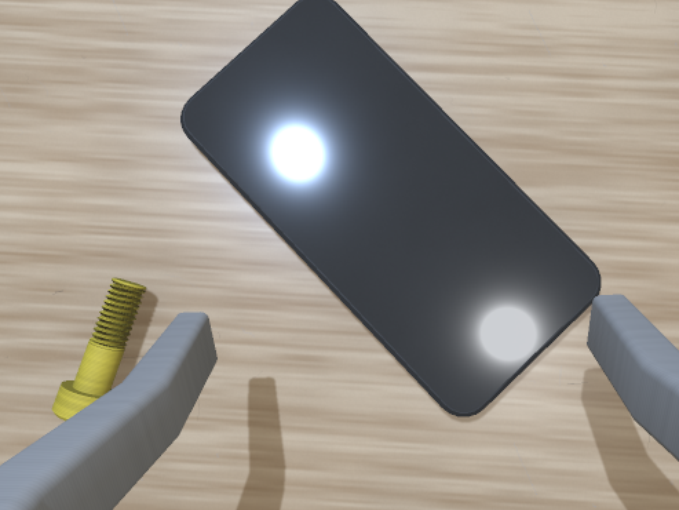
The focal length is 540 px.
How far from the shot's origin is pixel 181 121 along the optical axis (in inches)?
7.81

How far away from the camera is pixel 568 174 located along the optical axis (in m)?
0.192

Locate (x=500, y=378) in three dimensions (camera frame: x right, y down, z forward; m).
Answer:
(0.055, 0.042, 0.177)

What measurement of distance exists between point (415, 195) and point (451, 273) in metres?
0.030

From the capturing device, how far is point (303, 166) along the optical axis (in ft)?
0.628

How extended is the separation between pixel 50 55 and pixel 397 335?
166 mm

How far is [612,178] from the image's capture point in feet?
0.623

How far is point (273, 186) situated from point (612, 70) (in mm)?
132

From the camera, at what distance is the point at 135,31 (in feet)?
0.694

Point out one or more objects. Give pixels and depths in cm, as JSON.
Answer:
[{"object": "phone", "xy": [391, 204], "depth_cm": 18.7}, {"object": "bolt", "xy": [102, 350], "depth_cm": 18.3}]

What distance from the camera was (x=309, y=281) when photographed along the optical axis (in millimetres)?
195

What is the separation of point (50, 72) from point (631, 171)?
0.717 ft

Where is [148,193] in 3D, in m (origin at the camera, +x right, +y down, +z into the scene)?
(-0.070, -0.022, 0.204)

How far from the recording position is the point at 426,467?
184 mm

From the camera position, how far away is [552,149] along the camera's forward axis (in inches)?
7.60
